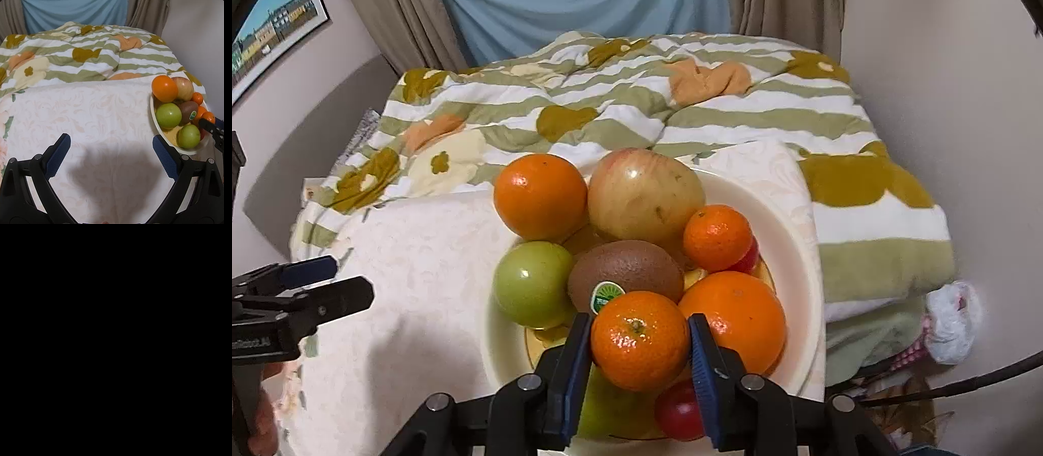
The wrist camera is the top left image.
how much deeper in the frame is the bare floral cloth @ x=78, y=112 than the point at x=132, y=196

0.066 m.

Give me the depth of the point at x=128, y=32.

0.788 m.

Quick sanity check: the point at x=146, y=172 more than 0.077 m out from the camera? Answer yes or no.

Yes.

